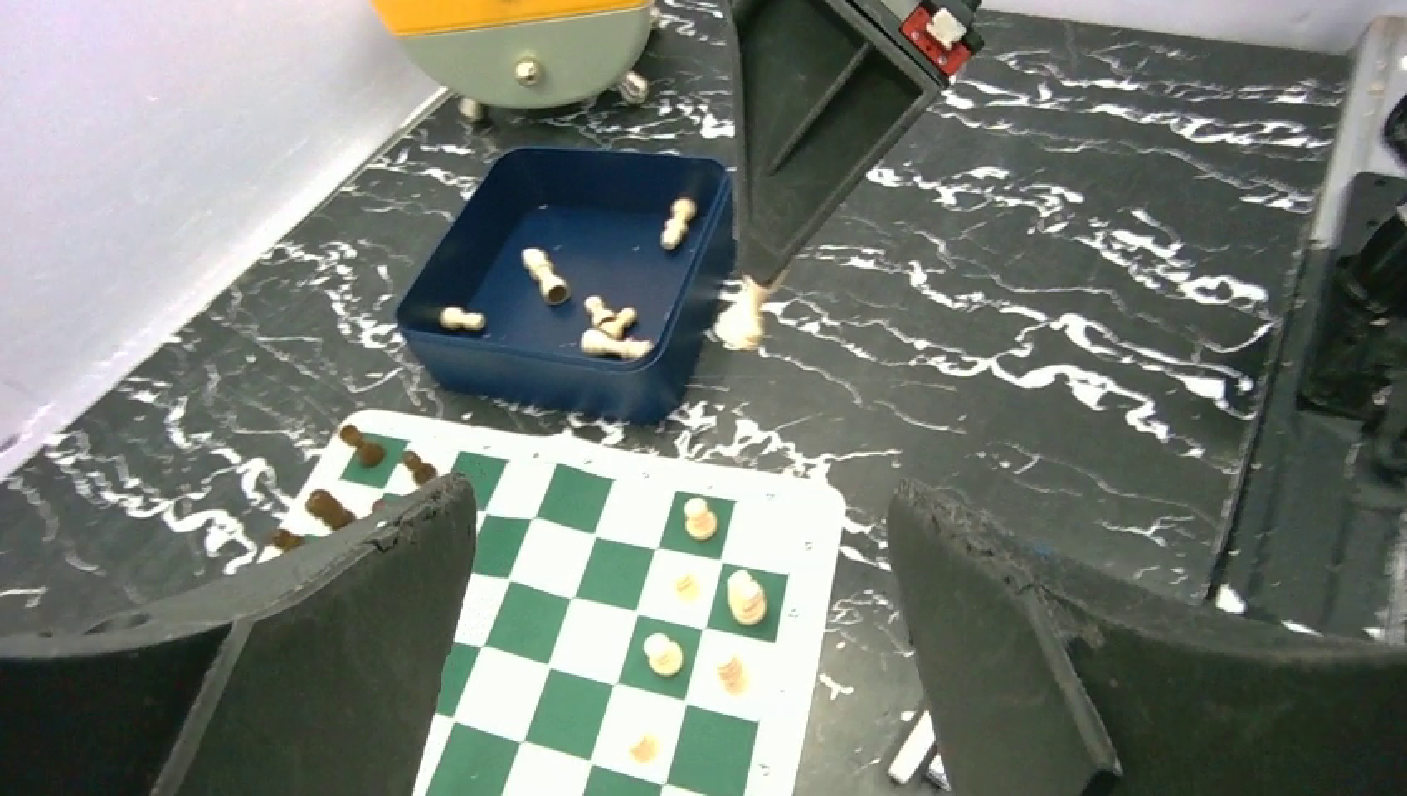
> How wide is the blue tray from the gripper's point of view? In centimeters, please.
19.7 centimetres
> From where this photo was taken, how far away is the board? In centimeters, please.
35.7 centimetres
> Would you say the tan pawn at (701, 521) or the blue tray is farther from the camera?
the blue tray
